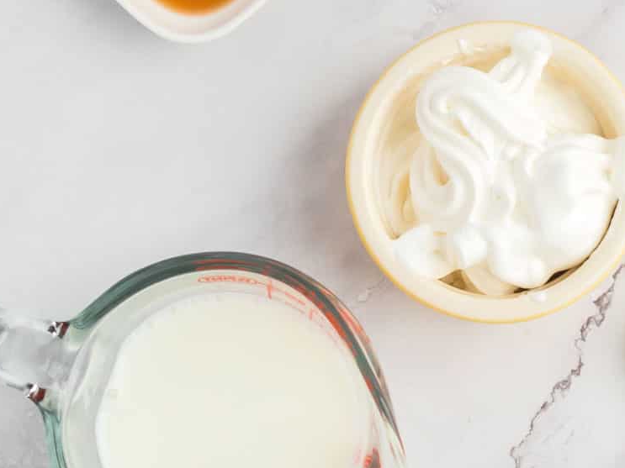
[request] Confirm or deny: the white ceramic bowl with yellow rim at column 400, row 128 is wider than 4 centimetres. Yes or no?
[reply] Yes
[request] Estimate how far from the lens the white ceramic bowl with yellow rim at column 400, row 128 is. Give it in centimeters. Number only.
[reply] 40.9
